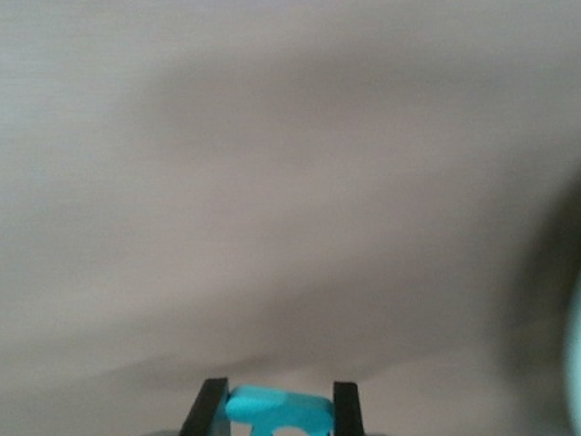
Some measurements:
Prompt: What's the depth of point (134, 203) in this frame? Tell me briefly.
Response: Roughly 7.0 inches from the viewpoint.

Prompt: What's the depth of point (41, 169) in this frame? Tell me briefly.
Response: Roughly 6.8 inches from the viewpoint.

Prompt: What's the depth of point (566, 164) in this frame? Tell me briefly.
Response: Roughly 7.3 inches from the viewpoint.

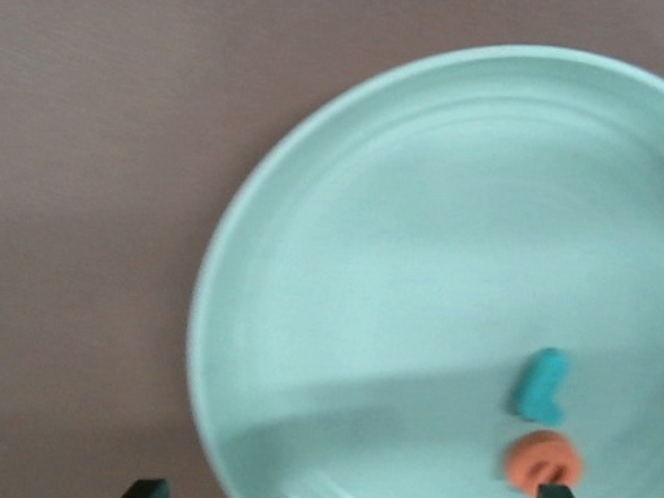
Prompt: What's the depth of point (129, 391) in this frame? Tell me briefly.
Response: Roughly 9.0 inches from the viewpoint.

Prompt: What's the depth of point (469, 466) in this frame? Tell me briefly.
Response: Roughly 8.9 inches from the viewpoint.

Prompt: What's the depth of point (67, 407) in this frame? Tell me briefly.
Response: Roughly 9.1 inches from the viewpoint.

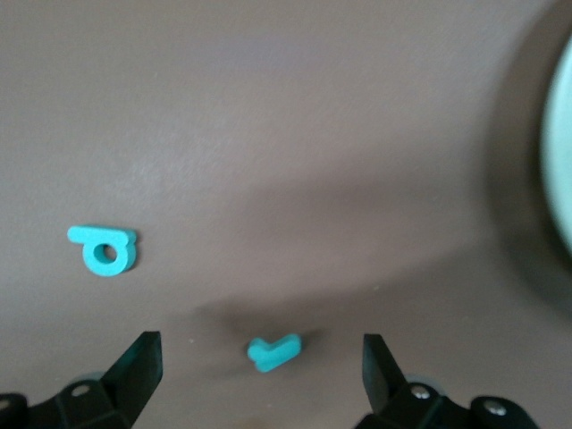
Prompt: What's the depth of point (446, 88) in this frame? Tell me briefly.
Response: Roughly 6.5 inches from the viewpoint.

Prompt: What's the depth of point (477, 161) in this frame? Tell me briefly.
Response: Roughly 6.6 inches from the viewpoint.

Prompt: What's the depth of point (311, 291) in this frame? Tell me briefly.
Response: Roughly 7.1 inches from the viewpoint.

